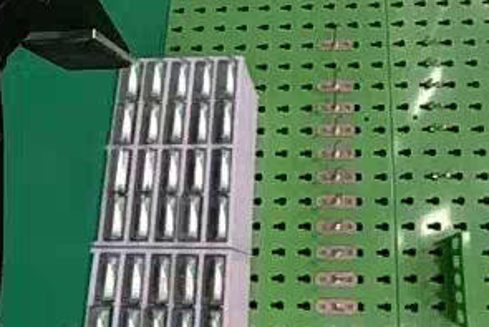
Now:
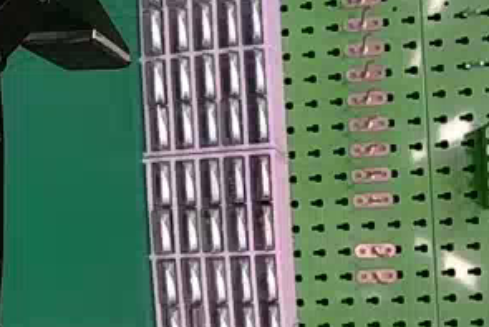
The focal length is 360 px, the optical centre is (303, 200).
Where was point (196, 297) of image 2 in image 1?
out of view
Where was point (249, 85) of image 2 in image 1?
[213, 183]
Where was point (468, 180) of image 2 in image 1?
[436, 290]
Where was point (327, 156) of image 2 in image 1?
[292, 256]
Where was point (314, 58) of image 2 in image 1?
[286, 157]
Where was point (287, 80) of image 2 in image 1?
[258, 176]
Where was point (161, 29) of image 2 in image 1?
[133, 121]
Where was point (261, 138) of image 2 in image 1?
[218, 237]
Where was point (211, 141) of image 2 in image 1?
[166, 236]
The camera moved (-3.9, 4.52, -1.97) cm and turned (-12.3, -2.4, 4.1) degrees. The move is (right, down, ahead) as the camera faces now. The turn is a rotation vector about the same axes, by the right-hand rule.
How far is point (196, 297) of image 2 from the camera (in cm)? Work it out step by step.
In image 1: out of view, so can't triangulate
Depth by eye ≈ 59.2 cm
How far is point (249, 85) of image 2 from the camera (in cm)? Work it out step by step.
In image 1: (213, 183)
Lens distortion: small
With the camera's turn undone = (213, 183) rotated by (12.3, 2.4, -4.1) degrees = (222, 110)
Shift in x = 222 - 249 = -27 px
Pixels from centre = 222 - 303 = -81 px
Depth = (focal length · move right - pixels from centre · move ahead) / shift = (360 · (-3.9) - (-81) · (-1.97)) / (-27) = (-1404 - 159.57) / (-27) = -1563.57 / (-27) = 57.9 cm
